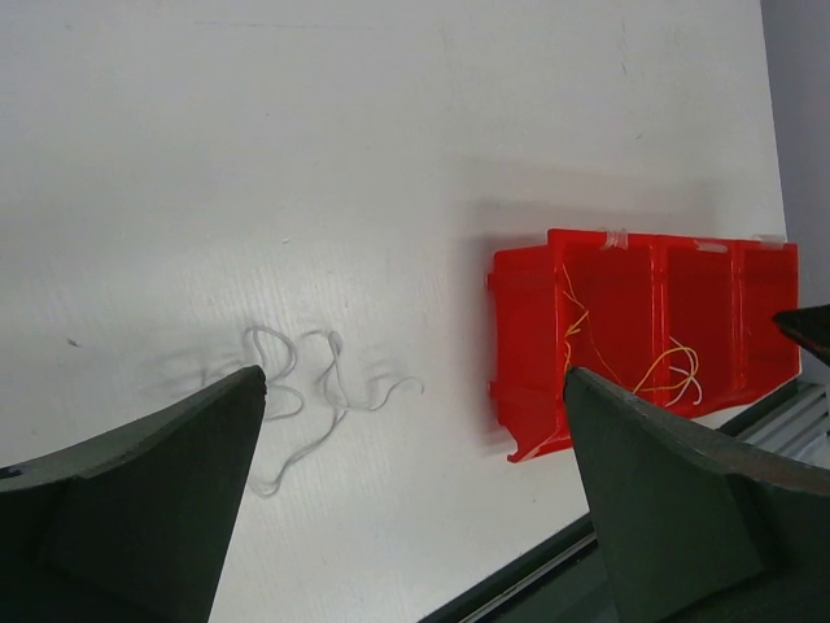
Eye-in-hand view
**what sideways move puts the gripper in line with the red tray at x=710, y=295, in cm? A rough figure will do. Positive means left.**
-28

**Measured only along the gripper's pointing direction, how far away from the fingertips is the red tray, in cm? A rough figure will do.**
25

